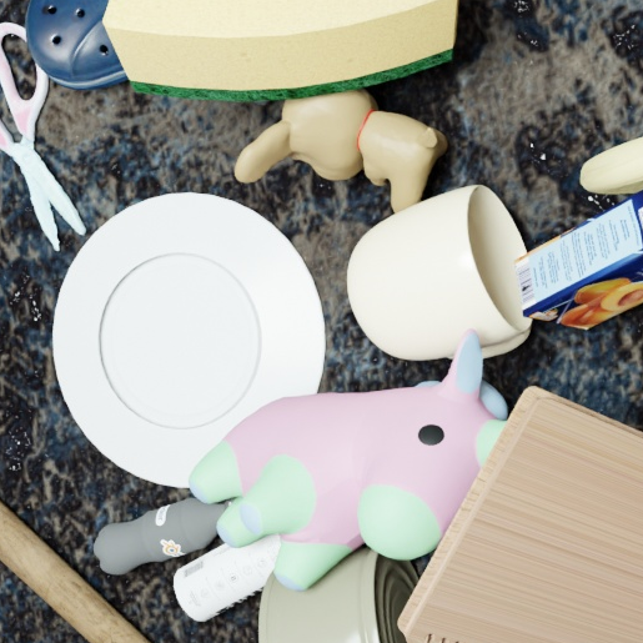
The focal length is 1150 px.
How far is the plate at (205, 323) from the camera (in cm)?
80.6
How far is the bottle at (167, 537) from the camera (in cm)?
79.6
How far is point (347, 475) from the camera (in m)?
0.653
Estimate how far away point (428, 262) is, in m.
0.680
